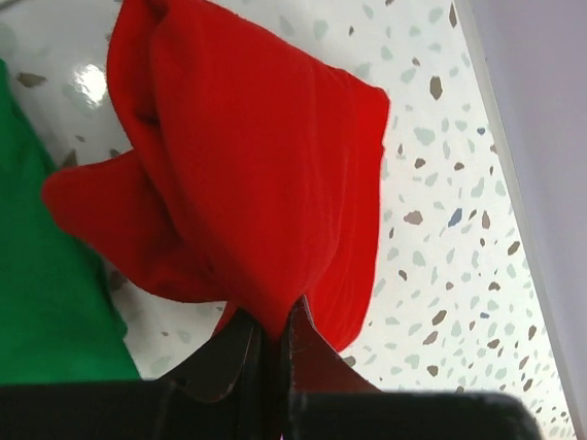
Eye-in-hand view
<question>I need to know: is the point at (36, 173) nearer the camera than the point at (544, 178) is? Format: JSON</question>
<answer>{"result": true}</answer>
<question>Find the depth of the point at (533, 66). Use cm. Format: JSON</question>
<answer>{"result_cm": 34.4}</answer>
<question>Which sits further from the lens, the point at (178, 163) or the point at (410, 100)? Format: JSON</question>
<answer>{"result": "point at (410, 100)"}</answer>
